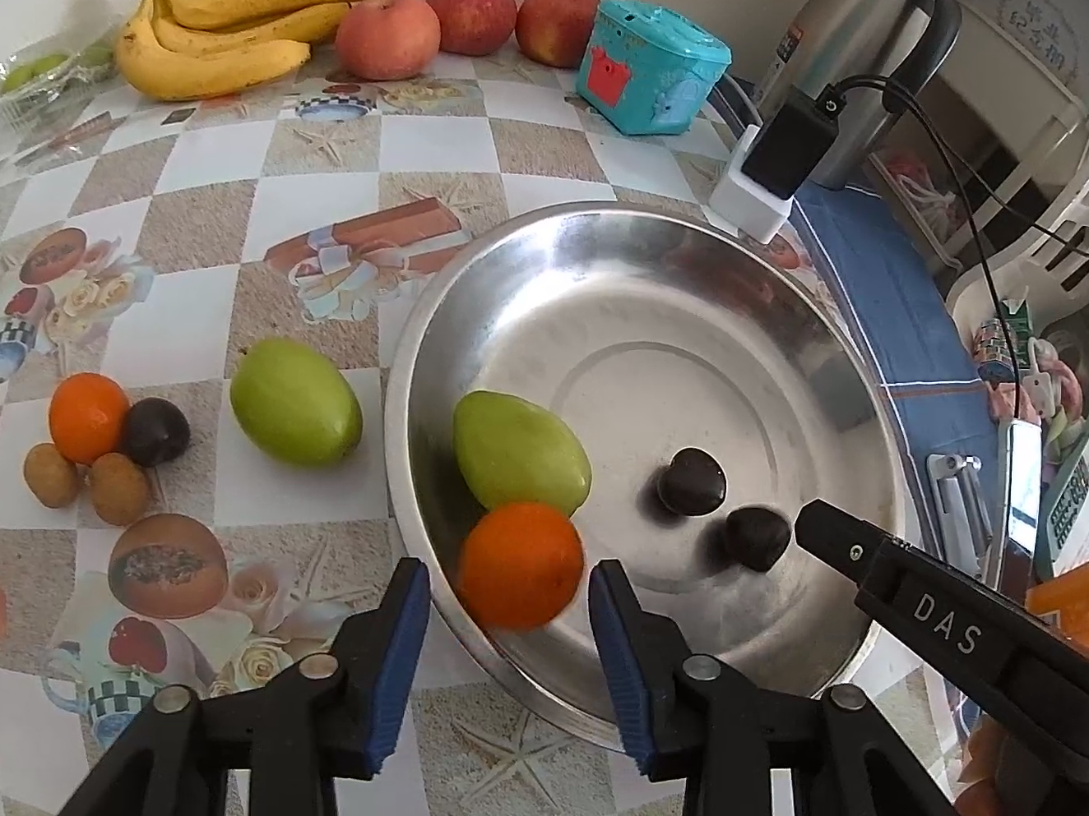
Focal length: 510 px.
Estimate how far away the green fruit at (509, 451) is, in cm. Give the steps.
True span ~ 4.3 cm
Edge pixels: (454, 447), (587, 458)
Span in the image = sqrt((587 - 454)**2 + (458 - 447)**2) = 133 px
Depth = focal length * true span / span in the image = 510 * 4.3 / 133 = 16.5 cm
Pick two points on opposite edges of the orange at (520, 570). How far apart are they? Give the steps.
True span ~ 3.4 cm
Edge pixels: (516, 630), (526, 502)
Span in the image = sqrt((526 - 516)**2 + (630 - 502)**2) = 128 px
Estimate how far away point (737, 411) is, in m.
0.220
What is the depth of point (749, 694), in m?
0.066
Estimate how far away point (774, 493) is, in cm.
20.8
